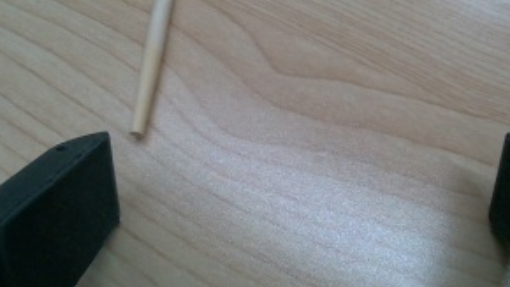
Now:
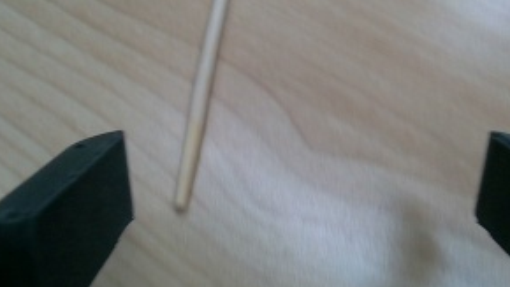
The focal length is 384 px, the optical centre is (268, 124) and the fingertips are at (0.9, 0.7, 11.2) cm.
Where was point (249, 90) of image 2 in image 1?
[211, 17]
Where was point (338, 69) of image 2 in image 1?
out of view
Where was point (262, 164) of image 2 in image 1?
[225, 90]
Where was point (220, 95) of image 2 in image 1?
[180, 24]
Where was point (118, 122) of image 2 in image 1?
[81, 62]
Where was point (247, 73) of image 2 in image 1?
[207, 1]
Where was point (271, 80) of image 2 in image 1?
[234, 5]
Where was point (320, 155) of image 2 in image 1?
[289, 78]
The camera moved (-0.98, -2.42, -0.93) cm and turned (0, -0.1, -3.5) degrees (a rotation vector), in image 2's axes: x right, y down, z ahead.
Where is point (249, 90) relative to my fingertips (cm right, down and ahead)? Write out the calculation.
In image 1: (211, 17)
Lens distortion: small
With the camera's turn undone = (211, 17) rotated by (0, 0.1, 3.5) degrees = (218, 14)
Shift in y = 14 - 90 = -76 px
Pixels from centre = 14 - 124 = -110 px
Depth = (focal length · move down - pixels from centre · move ahead) / shift = (384 · (-2.42) - (-110) · (-0.93)) / (-76) = (-929.28 - 102.3) / (-76) = -1031.58 / (-76) = 13.6 cm
Right of the camera = (x - centre x) · depth / focal length = (249 - 268) · 13.6 / 384 = -0.7 cm
Down from the camera = (y - centre y) · depth / focal length = (90 - 124) · 13.6 / 384 = -1.2 cm
Offset = (right, down, depth) - fingertips = (-0.7, -1.2, 13.6) - (0.9, 0.7, 11.2) = (-1.6, -1.9, 2.4) cm
Would the fingertips close on that exact spot? no
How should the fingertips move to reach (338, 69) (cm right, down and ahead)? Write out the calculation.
In image 1: out of view, so can't triangulate
Depth ≈ 14.1 cm
Right of the camera = (x - centre x) · depth / focal length = (338 - 268) · 14.1 / 384 = 2.6 cm
Down from the camera = (y - centre y) · depth / focal length = (69 - 124) · 14.1 / 384 = -2.0 cm
Offset = (right, down, depth) - fingertips = (2.6, -2.0, 14.1) - (0.9, 0.7, 11.2) = (1.7, -2.7, 2.9) cm
Would the fingertips close on that exact spot? no
